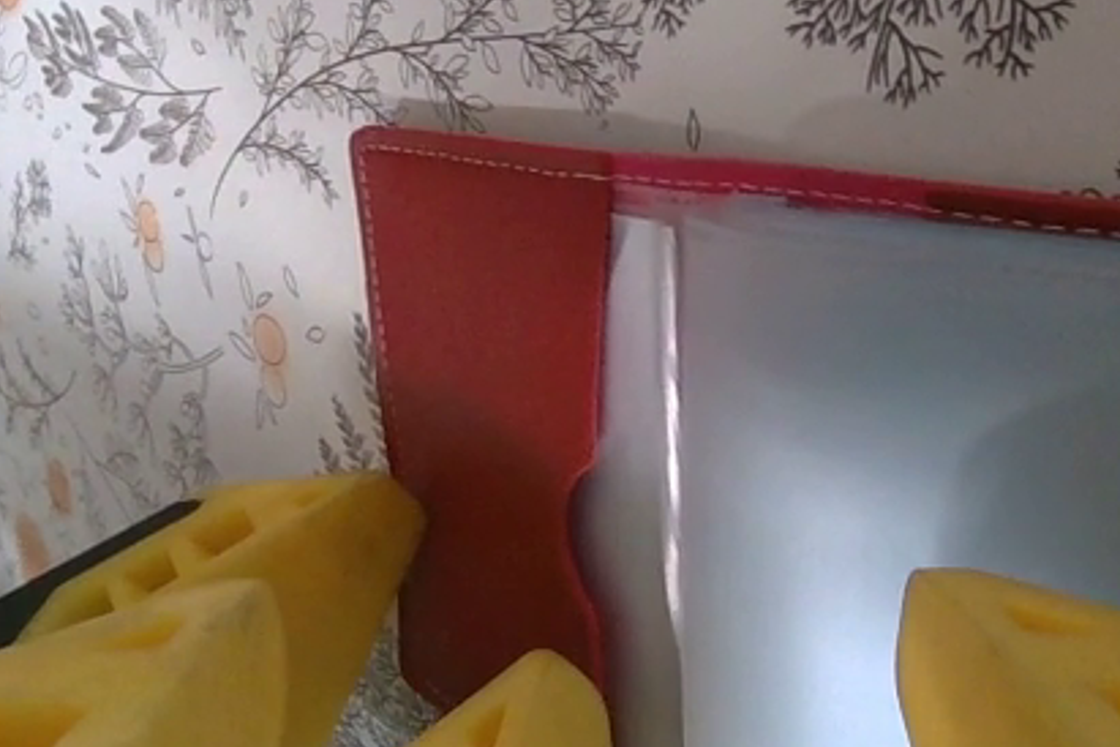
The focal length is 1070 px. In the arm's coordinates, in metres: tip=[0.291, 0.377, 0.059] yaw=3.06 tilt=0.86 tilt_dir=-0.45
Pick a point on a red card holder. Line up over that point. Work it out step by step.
Red card holder: at (483, 230)
Where the gripper would land: (832, 498)
Error right in the picture ≈ -0.062 m
Error up in the picture ≈ 0.023 m
Picture right, in the arm's axes = (cos(yaw), sin(yaw)) = (cos(3.06), sin(3.06)) = (-0.997, 0.082)
Picture up, in the arm's axes = (-sin(yaw), cos(yaw)) = (-0.082, -0.997)
Move = error right × picture right + error up × picture up = -0.062 × (-0.997, 0.082) + 0.023 × (-0.082, -0.997) = (0.060, -0.028) m
Goal = tip + move = (0.291, 0.377) + (0.060, -0.028) = (0.351, 0.349) m
Distance to move = √(0.060² + (-0.028)²) = 0.066 m
Lined up to begin with (within 0.02 m)? 0.066 ≥ 0.02, so no
